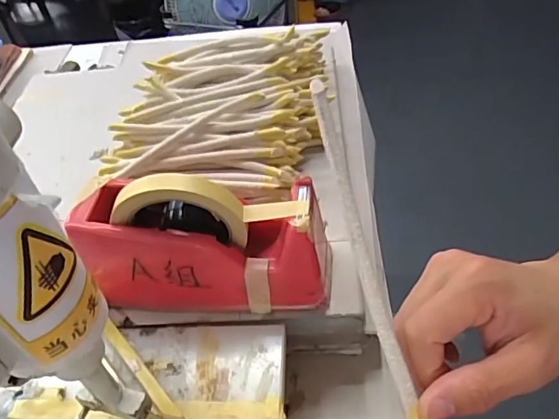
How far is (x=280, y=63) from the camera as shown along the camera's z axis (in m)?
0.540

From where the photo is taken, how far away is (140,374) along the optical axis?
0.373 m

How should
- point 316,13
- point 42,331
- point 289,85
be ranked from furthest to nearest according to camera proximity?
point 316,13 > point 289,85 > point 42,331

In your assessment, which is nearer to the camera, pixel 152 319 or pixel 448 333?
pixel 448 333

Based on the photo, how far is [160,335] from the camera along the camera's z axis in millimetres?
407

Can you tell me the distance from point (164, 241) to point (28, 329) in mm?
161

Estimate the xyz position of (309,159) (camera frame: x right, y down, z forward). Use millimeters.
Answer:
(32, -54, 541)

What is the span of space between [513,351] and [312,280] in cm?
16.8

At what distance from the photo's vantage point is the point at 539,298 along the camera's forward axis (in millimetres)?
260

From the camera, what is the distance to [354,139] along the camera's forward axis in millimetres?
584

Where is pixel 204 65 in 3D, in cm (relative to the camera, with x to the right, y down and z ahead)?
(-8.7, -16.7, 57.9)

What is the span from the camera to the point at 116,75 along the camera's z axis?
2.353 ft

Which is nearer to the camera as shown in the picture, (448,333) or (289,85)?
(448,333)

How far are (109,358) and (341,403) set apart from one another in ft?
0.648

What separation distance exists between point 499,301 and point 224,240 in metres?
0.211

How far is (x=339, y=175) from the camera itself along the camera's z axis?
0.284 meters

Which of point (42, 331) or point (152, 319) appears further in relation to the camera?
point (152, 319)

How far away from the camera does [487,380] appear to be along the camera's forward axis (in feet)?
0.802

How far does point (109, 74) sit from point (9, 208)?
0.586 metres

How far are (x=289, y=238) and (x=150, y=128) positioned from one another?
0.776 feet

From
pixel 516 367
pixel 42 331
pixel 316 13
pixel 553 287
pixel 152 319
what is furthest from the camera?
pixel 316 13

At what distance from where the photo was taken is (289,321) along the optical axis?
410 mm

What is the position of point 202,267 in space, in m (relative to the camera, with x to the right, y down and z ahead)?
(-0.059, 0.044, 0.379)
